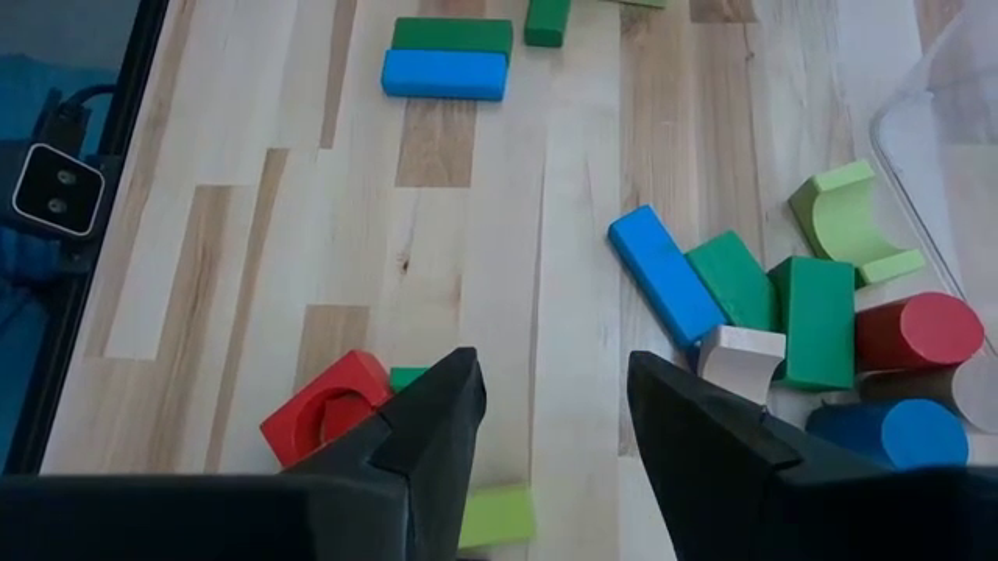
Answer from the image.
Suppose the red cylinder at x=920, y=332 is centered in the frame; which way should the camera turn to center the blue bar at x=456, y=75 instead, right or left? left
Subtracting the camera distance of the blue bar at x=456, y=75 from that of the red cylinder at x=920, y=332, is the result negative or positive? negative
If the two objects switched spots, which would shift right in the camera's view, the red cylinder at x=920, y=332 or the blue bar at x=456, y=75? the blue bar
If pixels are streamed from the bottom row upward, does the blue bar at x=456, y=75 arrive after the red cylinder at x=920, y=332? yes
To bring the camera into contact with one of the blue bar at x=456, y=75 or the red cylinder at x=920, y=332, which needs more travel? the blue bar
